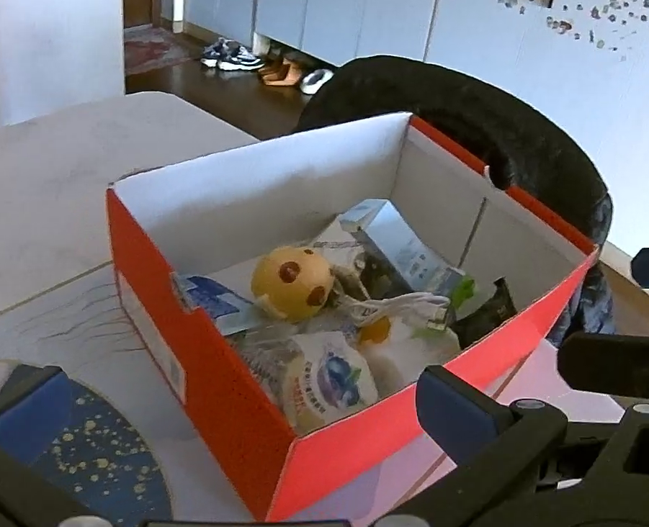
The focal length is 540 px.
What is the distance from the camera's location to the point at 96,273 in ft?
1.352

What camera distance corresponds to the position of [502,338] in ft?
0.994

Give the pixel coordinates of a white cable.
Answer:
[402, 310]

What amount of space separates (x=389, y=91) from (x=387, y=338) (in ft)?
1.780

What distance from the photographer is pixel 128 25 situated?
2.909 meters

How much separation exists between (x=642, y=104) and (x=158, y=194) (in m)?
1.762

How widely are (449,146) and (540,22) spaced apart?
1.569 meters

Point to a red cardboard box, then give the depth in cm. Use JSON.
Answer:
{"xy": [207, 375], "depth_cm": 27.2}

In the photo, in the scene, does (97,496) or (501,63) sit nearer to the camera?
(97,496)

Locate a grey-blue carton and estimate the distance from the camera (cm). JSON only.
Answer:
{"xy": [402, 249], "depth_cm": 39.4}

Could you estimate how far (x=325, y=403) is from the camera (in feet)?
0.998

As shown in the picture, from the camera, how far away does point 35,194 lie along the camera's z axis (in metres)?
0.473

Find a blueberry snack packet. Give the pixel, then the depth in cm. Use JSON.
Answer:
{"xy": [326, 382], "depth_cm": 31.0}

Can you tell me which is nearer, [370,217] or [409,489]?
[409,489]

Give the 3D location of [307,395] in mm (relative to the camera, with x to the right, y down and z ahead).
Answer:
(-9, 76, 305)

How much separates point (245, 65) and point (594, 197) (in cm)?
228.8

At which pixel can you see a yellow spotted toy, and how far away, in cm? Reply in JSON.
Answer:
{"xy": [294, 283], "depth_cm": 31.6}

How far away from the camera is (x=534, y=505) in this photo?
0.064 meters

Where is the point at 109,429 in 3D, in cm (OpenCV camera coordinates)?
(-13.4, 10.7, 31.3)

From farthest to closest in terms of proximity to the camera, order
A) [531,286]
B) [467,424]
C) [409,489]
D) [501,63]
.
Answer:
1. [501,63]
2. [531,286]
3. [409,489]
4. [467,424]

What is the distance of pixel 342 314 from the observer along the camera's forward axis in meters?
0.363

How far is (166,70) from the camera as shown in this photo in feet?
8.395
